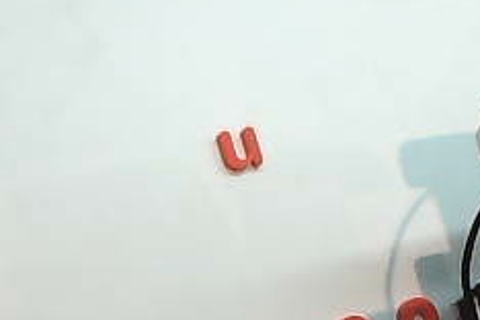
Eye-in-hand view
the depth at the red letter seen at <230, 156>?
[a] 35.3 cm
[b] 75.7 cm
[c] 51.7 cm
c
